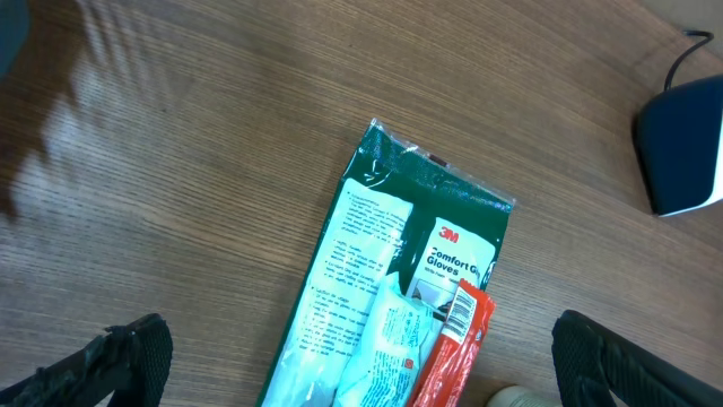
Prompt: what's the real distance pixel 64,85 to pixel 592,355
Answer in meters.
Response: Roughly 0.283 meters in a straight line.

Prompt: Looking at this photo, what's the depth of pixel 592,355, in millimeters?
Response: Approximately 77 millimeters.

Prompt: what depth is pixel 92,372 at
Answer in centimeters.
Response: Roughly 6.6 centimeters.

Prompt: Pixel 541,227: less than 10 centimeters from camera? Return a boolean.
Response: false

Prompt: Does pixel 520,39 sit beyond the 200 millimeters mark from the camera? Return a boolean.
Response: true

